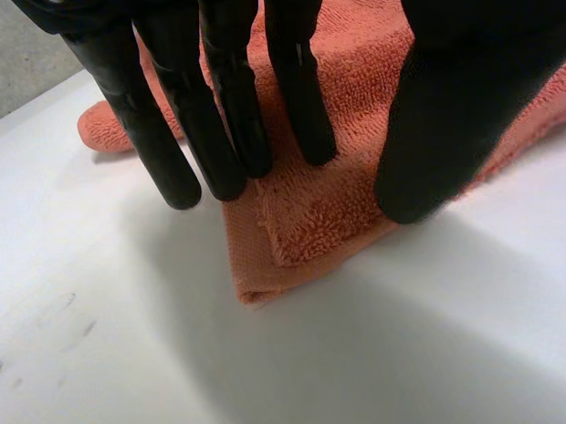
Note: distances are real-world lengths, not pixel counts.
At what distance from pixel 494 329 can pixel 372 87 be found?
112 mm

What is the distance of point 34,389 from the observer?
0.389 ft

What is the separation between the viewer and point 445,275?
0.10m

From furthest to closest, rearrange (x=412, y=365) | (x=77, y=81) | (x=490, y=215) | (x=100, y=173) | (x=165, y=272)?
(x=77, y=81)
(x=100, y=173)
(x=165, y=272)
(x=490, y=215)
(x=412, y=365)

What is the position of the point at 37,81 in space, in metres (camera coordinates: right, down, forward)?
(-0.394, -0.210, 0.573)

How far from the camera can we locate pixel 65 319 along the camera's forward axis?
0.14 metres

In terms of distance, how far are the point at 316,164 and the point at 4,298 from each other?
0.506ft

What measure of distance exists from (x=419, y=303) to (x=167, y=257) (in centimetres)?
9.8

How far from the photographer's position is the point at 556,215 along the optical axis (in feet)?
0.36

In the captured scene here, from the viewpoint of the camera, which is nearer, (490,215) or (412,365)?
(412,365)

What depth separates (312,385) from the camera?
9.4 centimetres

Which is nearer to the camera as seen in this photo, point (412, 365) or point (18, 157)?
point (412, 365)

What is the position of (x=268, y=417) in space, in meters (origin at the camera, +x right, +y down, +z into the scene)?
(-0.004, 0.053, 0.091)

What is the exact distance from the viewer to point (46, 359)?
12.6 centimetres

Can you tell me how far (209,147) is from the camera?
120mm

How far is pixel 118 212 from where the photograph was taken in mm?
186

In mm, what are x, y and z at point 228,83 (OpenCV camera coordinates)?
(-20, -47, 130)

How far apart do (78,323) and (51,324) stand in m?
0.01

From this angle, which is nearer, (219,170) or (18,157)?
(219,170)

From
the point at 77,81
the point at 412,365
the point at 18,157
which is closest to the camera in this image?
the point at 412,365

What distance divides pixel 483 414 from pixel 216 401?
0.07 metres

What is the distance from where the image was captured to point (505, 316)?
0.09 meters

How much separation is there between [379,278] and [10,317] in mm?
153
